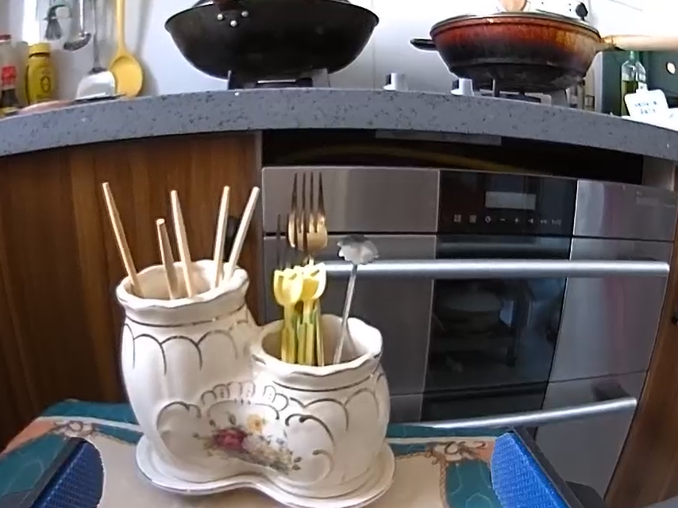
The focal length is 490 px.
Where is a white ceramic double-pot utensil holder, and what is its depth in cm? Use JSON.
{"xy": [225, 414], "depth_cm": 28.6}
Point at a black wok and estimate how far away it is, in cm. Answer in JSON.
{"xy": [269, 27], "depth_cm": 62.2}
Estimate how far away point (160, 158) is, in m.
0.51
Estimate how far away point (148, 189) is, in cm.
51.6
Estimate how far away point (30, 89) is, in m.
0.89
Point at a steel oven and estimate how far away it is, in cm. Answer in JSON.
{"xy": [512, 296], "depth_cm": 57.8}
